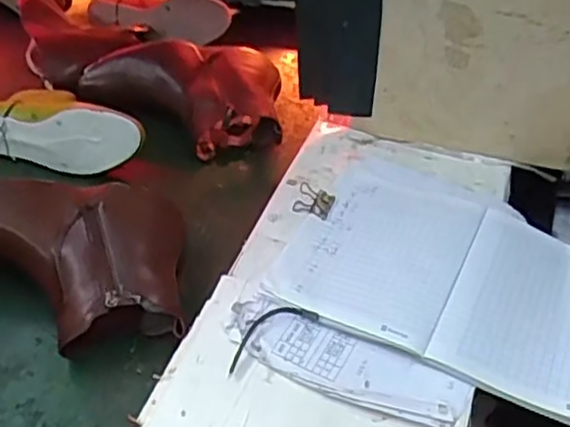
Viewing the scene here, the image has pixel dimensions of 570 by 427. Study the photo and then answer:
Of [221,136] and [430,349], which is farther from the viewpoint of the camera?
[221,136]

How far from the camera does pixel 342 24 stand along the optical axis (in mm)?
739

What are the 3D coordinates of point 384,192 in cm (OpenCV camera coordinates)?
(10.3, -2.2, 71.6)

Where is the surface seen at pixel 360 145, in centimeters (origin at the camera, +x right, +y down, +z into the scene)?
(8.8, -7.9, 79.7)

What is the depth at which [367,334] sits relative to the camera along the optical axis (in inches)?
22.77

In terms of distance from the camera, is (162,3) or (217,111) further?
(162,3)

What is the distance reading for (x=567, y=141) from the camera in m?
0.722

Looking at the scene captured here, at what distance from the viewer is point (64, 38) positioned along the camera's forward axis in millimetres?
921

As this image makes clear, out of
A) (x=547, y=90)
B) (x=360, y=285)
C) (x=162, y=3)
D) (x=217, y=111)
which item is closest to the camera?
(x=360, y=285)

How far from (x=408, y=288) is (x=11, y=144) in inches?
20.22

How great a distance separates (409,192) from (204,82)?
0.991 feet

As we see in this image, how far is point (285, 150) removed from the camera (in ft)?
2.647

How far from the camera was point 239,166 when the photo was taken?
0.813 m

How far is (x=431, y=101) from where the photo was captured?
75.6 cm

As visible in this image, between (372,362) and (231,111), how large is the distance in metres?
0.362

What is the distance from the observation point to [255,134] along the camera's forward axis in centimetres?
82.0

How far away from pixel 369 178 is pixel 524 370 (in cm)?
25.9

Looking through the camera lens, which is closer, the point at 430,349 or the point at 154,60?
the point at 430,349

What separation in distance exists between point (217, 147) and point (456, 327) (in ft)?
1.273

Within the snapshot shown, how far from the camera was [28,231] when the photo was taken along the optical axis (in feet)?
2.115

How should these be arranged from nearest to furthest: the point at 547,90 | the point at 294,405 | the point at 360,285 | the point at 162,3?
the point at 294,405, the point at 360,285, the point at 547,90, the point at 162,3

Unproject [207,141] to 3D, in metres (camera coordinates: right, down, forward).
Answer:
(-0.094, -0.087, 0.837)

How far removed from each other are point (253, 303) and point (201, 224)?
17.3cm
